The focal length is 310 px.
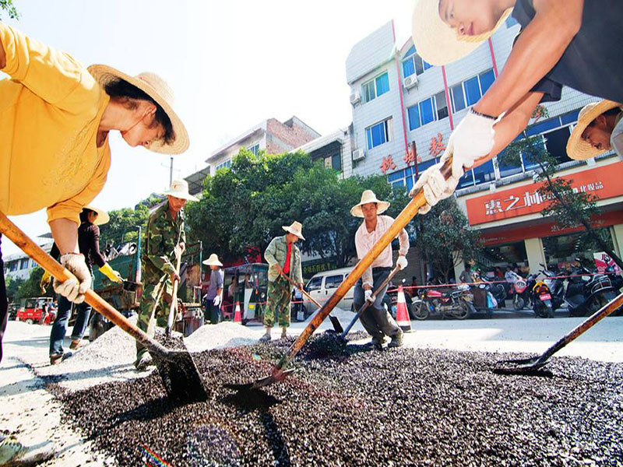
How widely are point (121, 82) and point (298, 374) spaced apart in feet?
6.87

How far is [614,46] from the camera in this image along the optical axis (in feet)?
3.75

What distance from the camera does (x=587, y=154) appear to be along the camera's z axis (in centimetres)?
223

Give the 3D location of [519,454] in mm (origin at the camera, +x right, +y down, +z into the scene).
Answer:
(769, 815, 1160)

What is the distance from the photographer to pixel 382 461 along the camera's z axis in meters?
1.15

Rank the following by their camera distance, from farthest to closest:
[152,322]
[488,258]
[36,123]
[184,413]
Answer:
1. [488,258]
2. [152,322]
3. [184,413]
4. [36,123]

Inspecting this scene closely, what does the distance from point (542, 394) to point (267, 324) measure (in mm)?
3708

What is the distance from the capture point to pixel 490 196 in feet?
36.6

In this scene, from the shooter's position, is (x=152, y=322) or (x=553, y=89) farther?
(x=152, y=322)

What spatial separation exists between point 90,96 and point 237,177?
14191 millimetres

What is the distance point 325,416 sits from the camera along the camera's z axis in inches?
60.8

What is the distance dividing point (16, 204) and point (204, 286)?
10422 mm

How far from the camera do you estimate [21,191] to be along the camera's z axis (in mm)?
1473

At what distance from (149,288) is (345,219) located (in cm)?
991

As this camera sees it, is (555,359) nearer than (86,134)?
No

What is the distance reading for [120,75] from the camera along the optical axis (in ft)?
4.99

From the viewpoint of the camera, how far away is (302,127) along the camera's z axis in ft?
81.7

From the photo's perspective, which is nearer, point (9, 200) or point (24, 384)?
point (9, 200)

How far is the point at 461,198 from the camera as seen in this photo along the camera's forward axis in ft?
39.3

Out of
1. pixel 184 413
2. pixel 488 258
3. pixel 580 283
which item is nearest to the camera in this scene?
pixel 184 413

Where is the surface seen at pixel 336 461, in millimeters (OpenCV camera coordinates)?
(90, 842, 1158)

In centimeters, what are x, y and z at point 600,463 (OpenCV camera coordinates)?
(100, 80, 109)

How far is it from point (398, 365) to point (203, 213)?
14446mm
